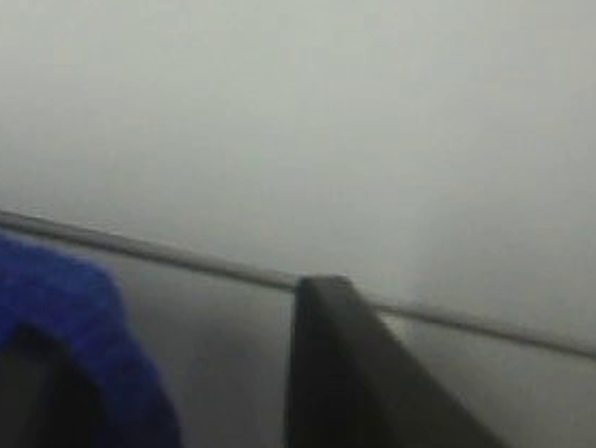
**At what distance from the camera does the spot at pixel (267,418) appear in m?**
0.176 metres.

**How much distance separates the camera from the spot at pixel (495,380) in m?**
0.177 metres.

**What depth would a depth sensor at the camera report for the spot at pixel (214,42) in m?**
0.202 metres.

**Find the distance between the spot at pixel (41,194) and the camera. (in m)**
0.191 metres.

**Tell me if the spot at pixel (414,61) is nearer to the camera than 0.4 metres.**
Yes.

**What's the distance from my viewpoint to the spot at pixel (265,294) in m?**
0.183 metres.

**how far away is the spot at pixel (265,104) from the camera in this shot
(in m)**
0.196 metres.

